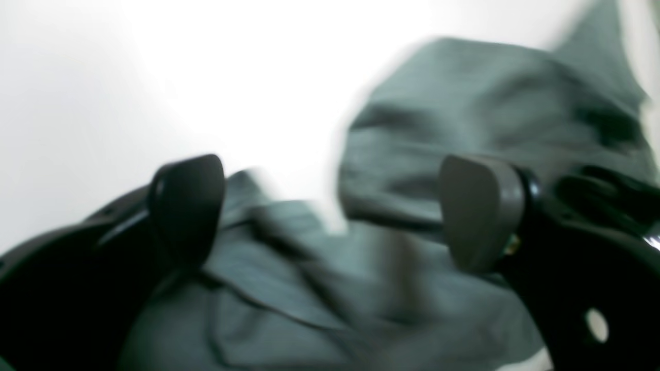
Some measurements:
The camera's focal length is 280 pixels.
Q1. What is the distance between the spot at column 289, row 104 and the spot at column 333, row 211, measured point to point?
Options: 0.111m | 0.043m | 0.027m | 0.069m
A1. 0.069m

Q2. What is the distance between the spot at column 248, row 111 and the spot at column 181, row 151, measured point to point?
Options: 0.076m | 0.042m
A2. 0.042m

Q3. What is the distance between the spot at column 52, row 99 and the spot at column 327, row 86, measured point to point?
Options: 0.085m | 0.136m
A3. 0.136m

